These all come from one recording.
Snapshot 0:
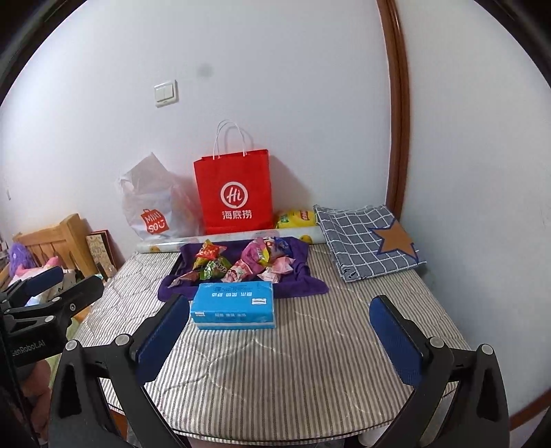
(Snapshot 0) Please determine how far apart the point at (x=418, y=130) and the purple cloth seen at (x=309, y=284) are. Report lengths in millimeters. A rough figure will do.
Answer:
~598 millimeters
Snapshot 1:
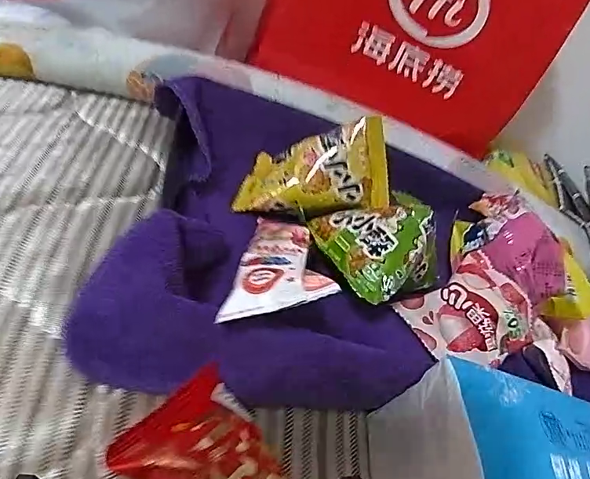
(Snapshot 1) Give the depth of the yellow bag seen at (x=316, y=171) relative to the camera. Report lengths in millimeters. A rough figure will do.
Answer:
Roughly 256 millimeters from the viewpoint.
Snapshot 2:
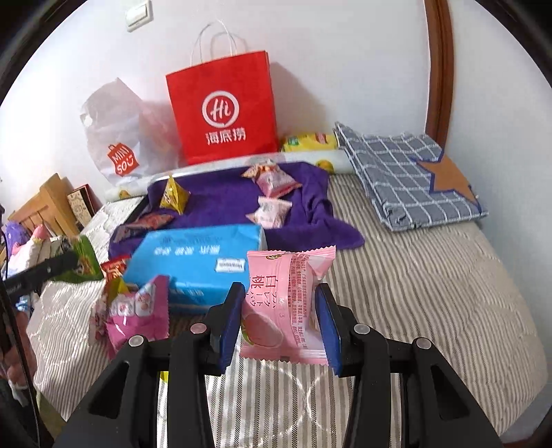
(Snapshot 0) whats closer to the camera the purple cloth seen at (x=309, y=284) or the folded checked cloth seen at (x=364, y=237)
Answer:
That would be the purple cloth.
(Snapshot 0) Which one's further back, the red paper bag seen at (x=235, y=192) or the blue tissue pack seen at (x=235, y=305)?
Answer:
The red paper bag is the more distant one.
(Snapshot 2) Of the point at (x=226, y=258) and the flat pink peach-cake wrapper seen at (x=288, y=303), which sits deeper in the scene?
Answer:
The point at (x=226, y=258) is the more distant one.
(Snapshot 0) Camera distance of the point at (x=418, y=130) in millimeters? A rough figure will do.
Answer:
It's about 522 millimeters away.
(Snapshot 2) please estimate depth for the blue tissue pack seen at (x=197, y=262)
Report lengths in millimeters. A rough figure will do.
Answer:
The depth is 188 millimeters.
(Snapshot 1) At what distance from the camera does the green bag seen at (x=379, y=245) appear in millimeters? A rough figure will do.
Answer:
Depth: 228 millimeters.
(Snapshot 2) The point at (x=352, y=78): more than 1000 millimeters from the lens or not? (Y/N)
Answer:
N
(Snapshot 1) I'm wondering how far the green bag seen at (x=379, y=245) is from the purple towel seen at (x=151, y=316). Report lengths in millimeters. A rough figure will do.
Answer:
approx 119 millimeters
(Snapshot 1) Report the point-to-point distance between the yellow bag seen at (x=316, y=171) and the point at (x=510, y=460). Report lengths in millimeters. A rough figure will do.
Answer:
Roughly 170 millimeters.
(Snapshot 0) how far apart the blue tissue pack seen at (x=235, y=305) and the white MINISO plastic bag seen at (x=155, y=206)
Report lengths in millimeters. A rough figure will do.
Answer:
Around 435 millimeters.
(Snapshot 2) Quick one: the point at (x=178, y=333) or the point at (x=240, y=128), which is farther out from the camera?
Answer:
The point at (x=240, y=128) is further.
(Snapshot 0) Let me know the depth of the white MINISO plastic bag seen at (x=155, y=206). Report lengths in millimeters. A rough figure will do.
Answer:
Approximately 578 millimeters.
